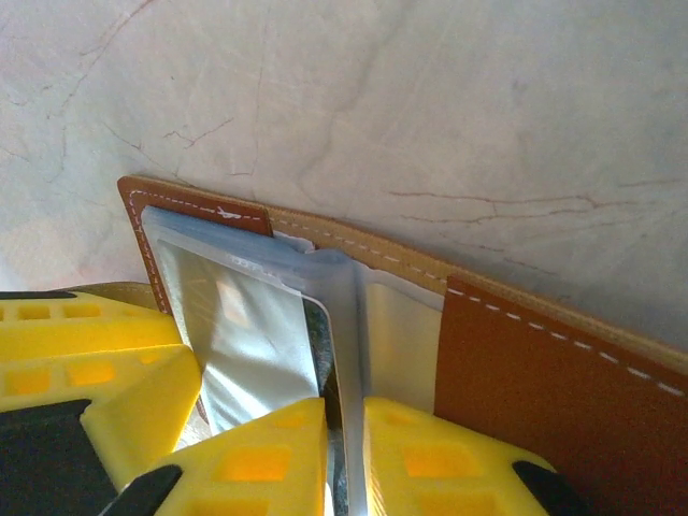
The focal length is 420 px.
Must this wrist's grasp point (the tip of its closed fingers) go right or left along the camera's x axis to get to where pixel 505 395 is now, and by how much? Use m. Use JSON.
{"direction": "right", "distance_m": 0.025}

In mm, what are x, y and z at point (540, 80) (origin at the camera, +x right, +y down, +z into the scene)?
(25, -22, 52)

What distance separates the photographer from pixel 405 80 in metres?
0.062

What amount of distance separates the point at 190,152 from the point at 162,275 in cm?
4.0

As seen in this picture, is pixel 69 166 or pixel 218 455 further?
pixel 69 166

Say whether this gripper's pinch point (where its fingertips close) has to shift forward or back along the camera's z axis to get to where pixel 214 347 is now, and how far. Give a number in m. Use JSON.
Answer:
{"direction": "forward", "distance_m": 0.025}

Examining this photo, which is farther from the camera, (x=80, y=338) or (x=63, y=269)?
(x=63, y=269)

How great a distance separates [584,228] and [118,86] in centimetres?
10.8

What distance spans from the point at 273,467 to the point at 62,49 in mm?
119

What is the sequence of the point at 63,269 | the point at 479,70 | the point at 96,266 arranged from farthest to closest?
the point at 63,269 → the point at 96,266 → the point at 479,70

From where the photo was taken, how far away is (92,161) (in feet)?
0.434

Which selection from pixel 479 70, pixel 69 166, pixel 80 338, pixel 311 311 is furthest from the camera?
pixel 69 166

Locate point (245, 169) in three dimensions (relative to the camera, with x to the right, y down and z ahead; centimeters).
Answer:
(-2.0, -2.0, 9.2)

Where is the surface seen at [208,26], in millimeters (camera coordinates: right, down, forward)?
(-25, -44, 79)

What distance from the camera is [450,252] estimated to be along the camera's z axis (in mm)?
71

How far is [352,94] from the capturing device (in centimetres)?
6.8

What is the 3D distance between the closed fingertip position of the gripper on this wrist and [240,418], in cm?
4.8

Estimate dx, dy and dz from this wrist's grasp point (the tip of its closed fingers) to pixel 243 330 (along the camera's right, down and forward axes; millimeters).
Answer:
(-25, -18, 10)

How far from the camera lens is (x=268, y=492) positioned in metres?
0.057

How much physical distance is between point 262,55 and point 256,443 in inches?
2.66

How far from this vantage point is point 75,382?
0.325ft

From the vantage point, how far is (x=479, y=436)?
70 millimetres

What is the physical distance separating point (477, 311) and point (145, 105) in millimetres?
90

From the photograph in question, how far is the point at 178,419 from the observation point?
0.381ft

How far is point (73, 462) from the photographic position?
0.288 ft

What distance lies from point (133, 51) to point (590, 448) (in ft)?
0.385

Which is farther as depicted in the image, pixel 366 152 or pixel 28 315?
pixel 28 315
